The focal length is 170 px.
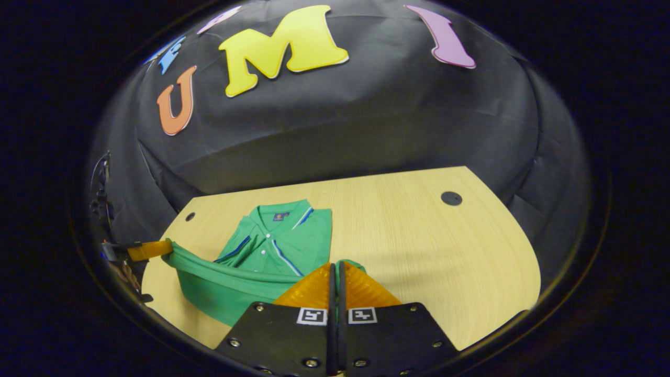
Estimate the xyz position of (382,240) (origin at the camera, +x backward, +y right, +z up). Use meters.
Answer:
(-0.283, 0.084, -0.096)

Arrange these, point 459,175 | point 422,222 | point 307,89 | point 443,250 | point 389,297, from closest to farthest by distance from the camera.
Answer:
point 389,297 → point 443,250 → point 422,222 → point 307,89 → point 459,175

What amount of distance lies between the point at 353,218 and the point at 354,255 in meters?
0.10

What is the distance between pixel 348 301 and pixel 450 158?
51.4 centimetres

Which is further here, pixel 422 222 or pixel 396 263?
pixel 422 222

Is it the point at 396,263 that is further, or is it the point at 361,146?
the point at 361,146

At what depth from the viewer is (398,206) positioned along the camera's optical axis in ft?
1.14

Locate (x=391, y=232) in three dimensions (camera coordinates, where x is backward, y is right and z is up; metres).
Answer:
(-0.294, 0.104, -0.082)

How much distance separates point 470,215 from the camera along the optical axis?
0.883ft

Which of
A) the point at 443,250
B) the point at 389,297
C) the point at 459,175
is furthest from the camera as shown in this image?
the point at 459,175

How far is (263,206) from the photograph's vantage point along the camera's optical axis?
16.98 inches

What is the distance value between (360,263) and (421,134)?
38.0cm

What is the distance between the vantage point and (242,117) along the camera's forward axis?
1.230 feet

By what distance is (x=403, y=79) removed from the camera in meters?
0.29

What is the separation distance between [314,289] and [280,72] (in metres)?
0.48

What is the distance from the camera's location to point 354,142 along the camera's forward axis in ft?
1.36

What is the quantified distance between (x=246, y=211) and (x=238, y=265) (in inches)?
8.11

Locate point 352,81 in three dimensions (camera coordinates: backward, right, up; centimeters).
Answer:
(-30.8, 3.7, 29.3)

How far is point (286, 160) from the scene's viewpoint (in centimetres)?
46.1

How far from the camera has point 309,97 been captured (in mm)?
340

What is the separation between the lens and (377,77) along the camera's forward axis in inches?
11.55

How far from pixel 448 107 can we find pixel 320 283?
49.6cm

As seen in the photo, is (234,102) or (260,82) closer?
(260,82)
